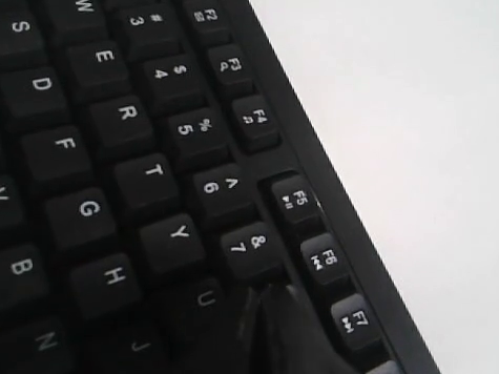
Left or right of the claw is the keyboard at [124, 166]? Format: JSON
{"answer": "left"}
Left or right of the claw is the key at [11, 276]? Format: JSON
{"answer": "left"}
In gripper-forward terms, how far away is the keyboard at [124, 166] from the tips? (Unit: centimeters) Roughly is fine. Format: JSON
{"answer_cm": 3}
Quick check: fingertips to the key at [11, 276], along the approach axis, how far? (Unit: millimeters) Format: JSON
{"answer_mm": 8}
